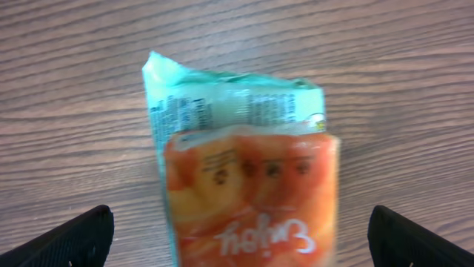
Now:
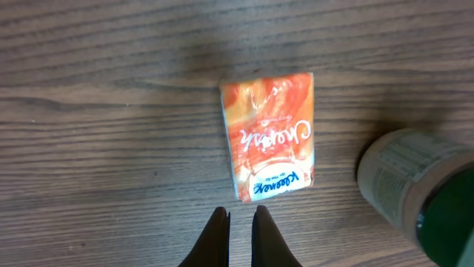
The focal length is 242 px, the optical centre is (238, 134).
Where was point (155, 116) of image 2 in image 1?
[6, 144]
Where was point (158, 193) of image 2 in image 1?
[14, 214]
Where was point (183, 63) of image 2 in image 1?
[25, 99]
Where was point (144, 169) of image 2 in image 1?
[0, 192]
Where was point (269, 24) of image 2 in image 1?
[92, 64]
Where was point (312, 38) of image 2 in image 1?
[129, 71]
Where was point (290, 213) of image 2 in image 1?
[144, 226]
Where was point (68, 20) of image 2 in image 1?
out of view
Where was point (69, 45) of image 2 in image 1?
out of view
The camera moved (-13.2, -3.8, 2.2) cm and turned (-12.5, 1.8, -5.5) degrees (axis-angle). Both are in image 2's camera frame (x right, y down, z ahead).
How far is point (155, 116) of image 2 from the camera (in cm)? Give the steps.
Same point in image 1: (6, 144)
Lens distortion: small
With the camera's turn undone = (6, 144) rotated by (12.5, -1.8, 5.5) degrees = (-13, 66)
Shift in x = -13 - 155 = -168 px
Pixels from centre = -13 - 238 = -251 px
Depth = (focal length × move right - pixels from centre × move ahead) / shift = (242 × (-13.2) - (-251) × 2.2) / (-168) = (-3194.4 - (-552.2)) / (-168) = -2642.2 / (-168) = 15.7 cm
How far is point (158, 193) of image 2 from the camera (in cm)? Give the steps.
Same point in image 1: (14, 214)
Lens distortion: small
With the camera's turn undone = (14, 214) rotated by (12.5, -1.8, 5.5) degrees = (4, 139)
Shift in x = 4 - 158 = -154 px
Pixels from centre = 4 - 238 = -234 px
Depth = (focal length × move right - pixels from centre × move ahead) / shift = (242 × (-13.2) - (-234) × 2.2) / (-154) = (-3194.4 - (-514.8)) / (-154) = -2679.6 / (-154) = 17.4 cm
